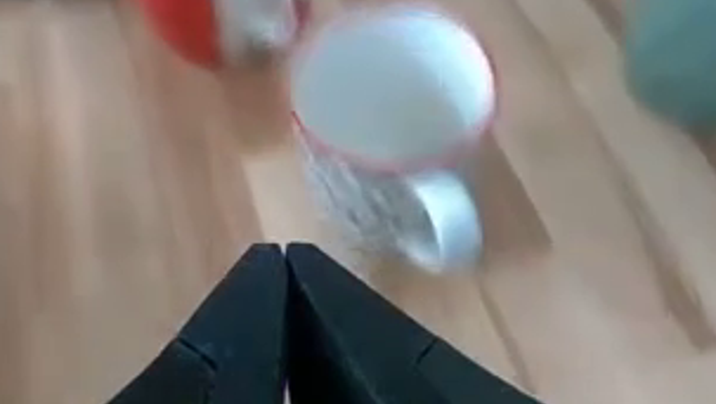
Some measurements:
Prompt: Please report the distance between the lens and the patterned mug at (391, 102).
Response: 33.1 centimetres, roughly.

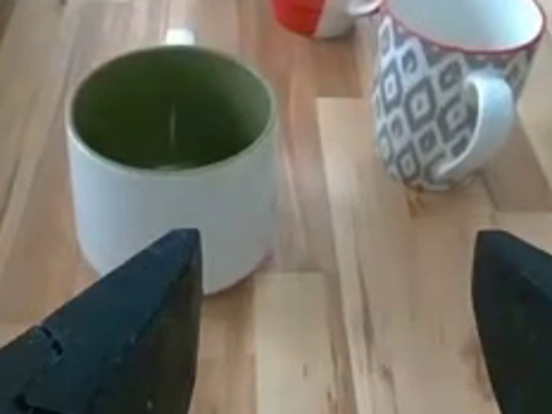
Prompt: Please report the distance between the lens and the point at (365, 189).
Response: 44.1 centimetres, roughly.

